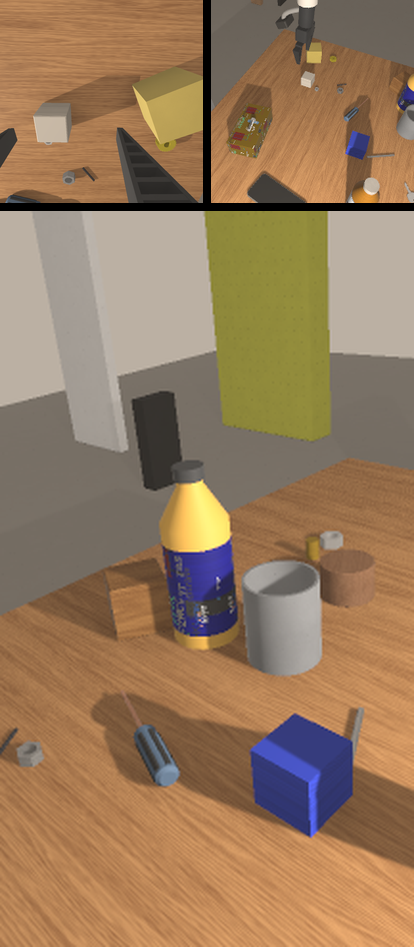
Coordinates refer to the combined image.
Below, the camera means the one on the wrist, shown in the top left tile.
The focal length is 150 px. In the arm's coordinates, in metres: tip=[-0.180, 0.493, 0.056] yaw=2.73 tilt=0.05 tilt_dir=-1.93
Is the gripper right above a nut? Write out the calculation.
Nut: pixel (68, 179)
Going straight down, the gripper lands at: (77, 92)
Gap right in the image ≈ -0.023 m
Gap up in the image ≈ -0.157 m
Image right, in the arm's axes = (cos(yaw), sin(yaw)) = (cos(2.73), sin(2.73)) = (-0.916, 0.400)
Image up, in the arm's axes = (-sin(yaw), cos(yaw)) = (-0.400, -0.916)
Move = gap right × image right + gap up × image up = -0.023 × (-0.916, 0.400) + (-0.157) × (-0.400, -0.916) = (0.084, 0.135) m
New position = tip + move = (-0.180, 0.493) + (0.084, 0.135) = (-0.096, 0.628) m
Distance to move = √(0.084² + 0.135²) = 0.159 m
Lined up (within 0.02 m)? 0.159 ≥ 0.02, so no
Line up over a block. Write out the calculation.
Block: pixel (53, 122)
Going straight down, the gripper lands at: (77, 92)
Gap right in the image ≈ -0.025 m
Gap up in the image ≈ -0.022 m
Image right, in the arm's axes = (cos(yaw), sin(yaw)) = (cos(2.73), sin(2.73)) = (-0.916, 0.400)
Image up, in the arm's axes = (-sin(yaw), cos(yaw)) = (-0.400, -0.916)
Move = gap right × image right + gap up × image up = -0.025 × (-0.916, 0.400) + (-0.022) × (-0.400, -0.916) = (0.032, 0.010) m
New position = tip + move = (-0.180, 0.493) + (0.032, 0.010) = (-0.148, 0.503) m
Distance to move = √(0.032² + 0.010²) = 0.034 m
Lined up already (within 0.02 m)? 0.034 ≥ 0.02, so no
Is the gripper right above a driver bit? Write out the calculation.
Driver bit: pixel (88, 174)
Going straight down, the gripper lands at: (77, 92)
Gap right in the image ≈ 0.012 m
Gap up in the image ≈ -0.145 m
Image right, in the arm's axes = (cos(yaw), sin(yaw)) = (cos(2.73), sin(2.73)) = (-0.916, 0.400)
Image up, in the arm's axes = (-sin(yaw), cos(yaw)) = (-0.400, -0.916)
Move = gap right × image right + gap up × image up = 0.012 × (-0.916, 0.400) + (-0.145) × (-0.400, -0.916) = (0.047, 0.138) m
New position = tip + move = (-0.180, 0.493) + (0.047, 0.138) = (-0.133, 0.631) m
Distance to move = √(0.047² + 0.138²) = 0.146 m
Lined up (within 0.02 m)? 0.146 ≥ 0.02, so no
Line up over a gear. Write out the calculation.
Gear: pixel (166, 145)
Going straight down, the gripper lands at: (77, 92)
Gap right in the image ≈ 0.130 m
Gap up in the image ≈ -0.082 m
Image right, in the arm's axes = (cos(yaw), sin(yaw)) = (cos(2.73), sin(2.73)) = (-0.916, 0.400)
Image up, in the arm's axes = (-sin(yaw), cos(yaw)) = (-0.400, -0.916)
Move = gap right × image right + gap up × image up = 0.130 × (-0.916, 0.400) + (-0.082) × (-0.400, -0.916) = (-0.086, 0.127) m
New position = tip + move = (-0.180, 0.493) + (-0.086, 0.127) = (-0.266, 0.620) m
Distance to move = √((-0.086)² + 0.127²) = 0.153 m
Lined up already (within 0.02 m)? 0.153 ≥ 0.02, so no
